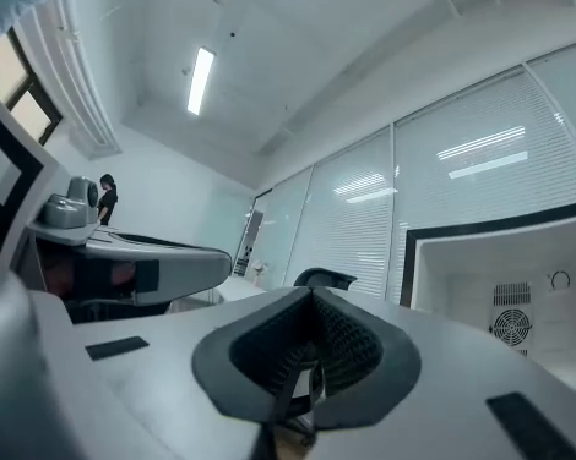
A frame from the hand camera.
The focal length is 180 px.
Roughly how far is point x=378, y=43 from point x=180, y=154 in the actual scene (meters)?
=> 3.56
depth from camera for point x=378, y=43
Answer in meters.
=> 1.26
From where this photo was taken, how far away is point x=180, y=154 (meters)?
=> 3.08
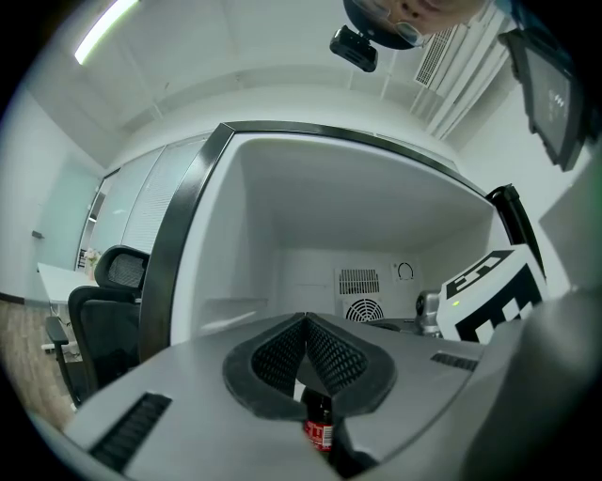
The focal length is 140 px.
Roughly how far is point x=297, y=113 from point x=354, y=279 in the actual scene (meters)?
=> 1.54
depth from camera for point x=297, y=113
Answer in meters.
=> 1.07
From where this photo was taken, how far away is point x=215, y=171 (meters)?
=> 0.07
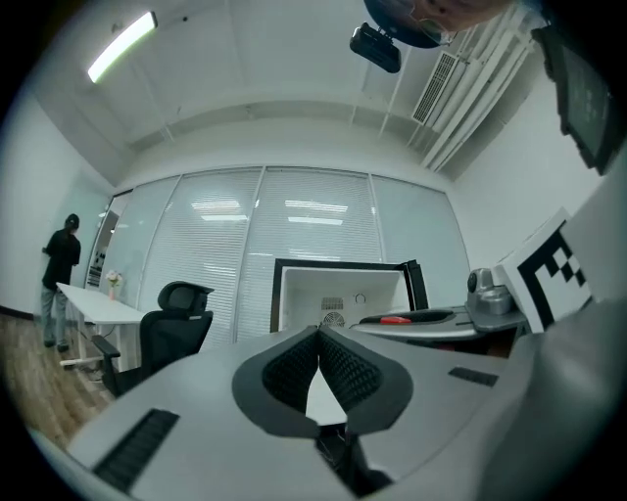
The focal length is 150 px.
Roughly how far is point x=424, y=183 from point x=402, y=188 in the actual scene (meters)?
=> 0.38
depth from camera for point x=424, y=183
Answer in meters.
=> 1.42
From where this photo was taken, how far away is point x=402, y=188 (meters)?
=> 1.38
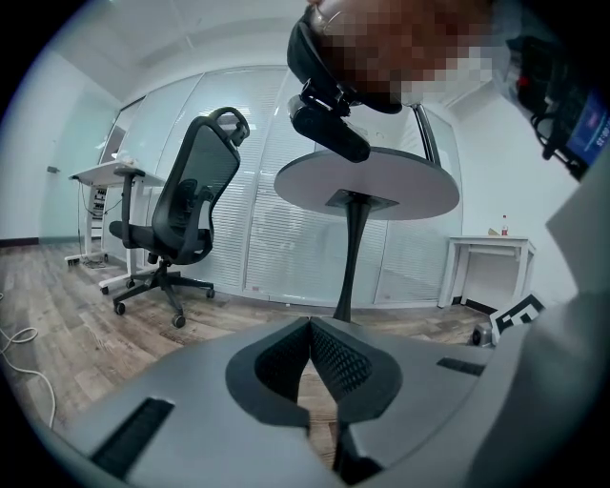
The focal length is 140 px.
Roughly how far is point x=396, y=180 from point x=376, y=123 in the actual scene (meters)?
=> 0.54
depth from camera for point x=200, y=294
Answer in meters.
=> 0.87
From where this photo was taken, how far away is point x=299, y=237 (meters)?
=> 1.04
